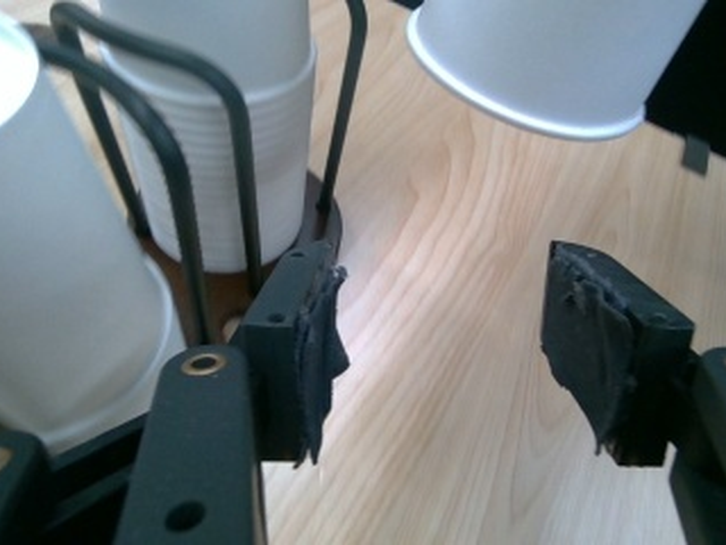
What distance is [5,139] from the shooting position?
0.089m

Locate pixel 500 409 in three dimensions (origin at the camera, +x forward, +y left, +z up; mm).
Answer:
(231, -66, -65)

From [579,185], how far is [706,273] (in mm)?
100

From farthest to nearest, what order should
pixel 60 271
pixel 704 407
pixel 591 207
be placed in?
pixel 591 207 → pixel 60 271 → pixel 704 407

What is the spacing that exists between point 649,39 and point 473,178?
8.31 inches

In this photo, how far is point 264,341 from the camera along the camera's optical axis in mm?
75

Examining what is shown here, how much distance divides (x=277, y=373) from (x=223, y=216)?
0.478 ft

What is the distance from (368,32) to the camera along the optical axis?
41.4 centimetres

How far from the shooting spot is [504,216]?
0.308m

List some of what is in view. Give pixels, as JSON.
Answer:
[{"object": "wire cup rack", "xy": [200, 146]}]

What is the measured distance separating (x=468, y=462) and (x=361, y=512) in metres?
0.052

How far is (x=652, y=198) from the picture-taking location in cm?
34.5

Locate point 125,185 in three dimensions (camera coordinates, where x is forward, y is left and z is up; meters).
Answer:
(0.220, 0.103, 0.038)

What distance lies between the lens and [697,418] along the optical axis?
0.067 m

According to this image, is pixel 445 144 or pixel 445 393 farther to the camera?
pixel 445 144

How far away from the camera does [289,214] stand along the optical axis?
9.31 inches

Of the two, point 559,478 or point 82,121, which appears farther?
point 82,121

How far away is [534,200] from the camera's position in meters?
0.322
